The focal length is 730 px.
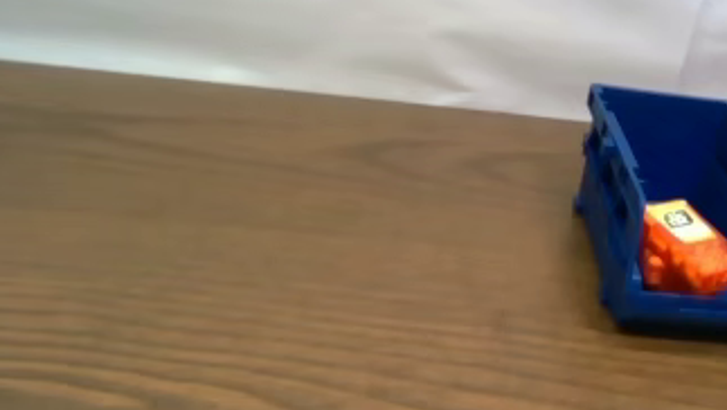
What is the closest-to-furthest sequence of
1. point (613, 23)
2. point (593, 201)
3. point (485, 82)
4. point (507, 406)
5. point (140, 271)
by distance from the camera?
point (507, 406), point (140, 271), point (593, 201), point (613, 23), point (485, 82)

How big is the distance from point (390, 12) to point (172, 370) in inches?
13.52

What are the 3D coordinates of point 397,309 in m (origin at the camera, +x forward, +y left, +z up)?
(0.387, -0.019, -0.055)

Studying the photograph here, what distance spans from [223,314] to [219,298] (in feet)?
0.039

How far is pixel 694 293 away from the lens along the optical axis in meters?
0.361

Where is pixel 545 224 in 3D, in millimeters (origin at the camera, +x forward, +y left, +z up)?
(469, -120, -12)

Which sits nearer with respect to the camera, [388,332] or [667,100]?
[388,332]

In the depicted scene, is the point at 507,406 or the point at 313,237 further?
the point at 313,237

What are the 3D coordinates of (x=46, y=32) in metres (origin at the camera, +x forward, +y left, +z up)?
(0.628, 0.246, 0.135)

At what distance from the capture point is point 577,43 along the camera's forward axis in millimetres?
573

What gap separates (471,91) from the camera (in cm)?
60.5

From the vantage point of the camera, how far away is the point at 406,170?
52.1 cm

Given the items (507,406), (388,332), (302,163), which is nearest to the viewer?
(507,406)

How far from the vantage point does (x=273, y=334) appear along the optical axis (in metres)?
0.369

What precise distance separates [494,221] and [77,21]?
37.4cm

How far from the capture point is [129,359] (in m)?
0.351

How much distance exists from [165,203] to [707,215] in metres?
0.344

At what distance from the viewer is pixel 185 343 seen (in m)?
0.361

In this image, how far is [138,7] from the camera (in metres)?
0.607

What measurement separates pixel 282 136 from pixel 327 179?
0.069 metres

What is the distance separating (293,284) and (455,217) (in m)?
0.122

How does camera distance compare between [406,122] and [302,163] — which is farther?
[406,122]

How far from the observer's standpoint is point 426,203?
0.482 metres
